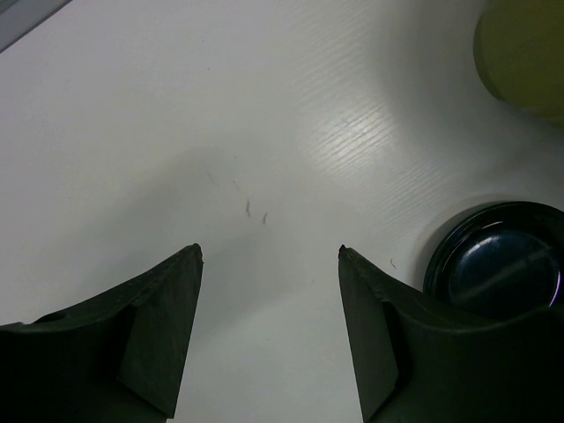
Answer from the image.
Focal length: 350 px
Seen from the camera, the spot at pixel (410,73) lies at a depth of 27.9 centimetres.
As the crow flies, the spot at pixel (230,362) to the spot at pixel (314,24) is 30.1 centimetres.
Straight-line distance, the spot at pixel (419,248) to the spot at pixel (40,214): 33.0 centimetres.
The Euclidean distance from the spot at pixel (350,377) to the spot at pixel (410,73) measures 27.3 centimetres.
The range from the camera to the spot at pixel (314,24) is 27.3 centimetres.
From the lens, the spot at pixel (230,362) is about 31.8 centimetres away.
